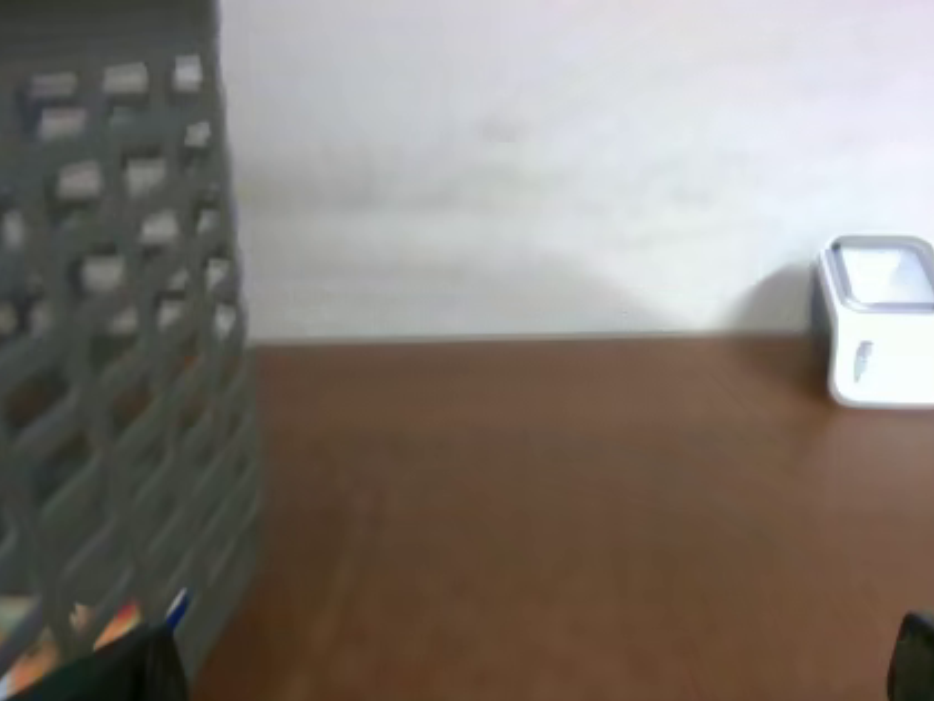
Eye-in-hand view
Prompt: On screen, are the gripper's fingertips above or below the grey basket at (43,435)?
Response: Below

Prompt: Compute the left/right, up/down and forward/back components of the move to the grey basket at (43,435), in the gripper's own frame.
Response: 13.5 cm to the left, 2.2 cm down, 10.0 cm forward

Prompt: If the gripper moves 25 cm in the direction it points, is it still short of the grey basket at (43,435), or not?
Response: Nope

